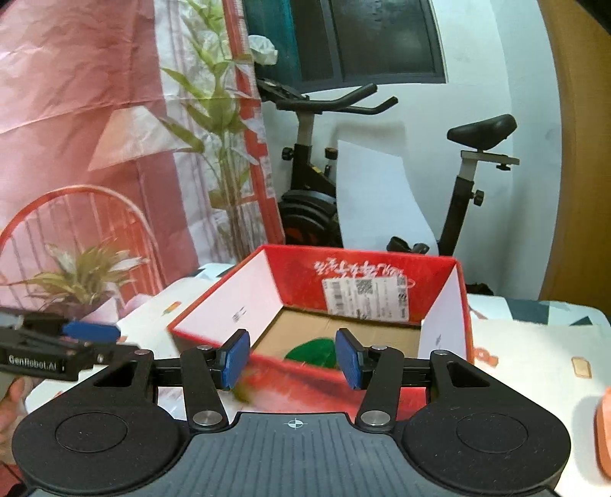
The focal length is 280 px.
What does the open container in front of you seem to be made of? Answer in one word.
Cardboard
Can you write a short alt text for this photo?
A gripper with blue-tipped fingers reaches toward an open red box on a table, with an exercise bike and a plant-printed hanging behind it.
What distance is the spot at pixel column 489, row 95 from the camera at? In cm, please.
76.2
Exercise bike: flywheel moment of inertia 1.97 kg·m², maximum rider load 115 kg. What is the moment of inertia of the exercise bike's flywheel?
The flywheel's moment of inertia is 1.97 kg·m².
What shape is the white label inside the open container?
The white label is rectangular.
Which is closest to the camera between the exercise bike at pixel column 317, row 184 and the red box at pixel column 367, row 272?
red box
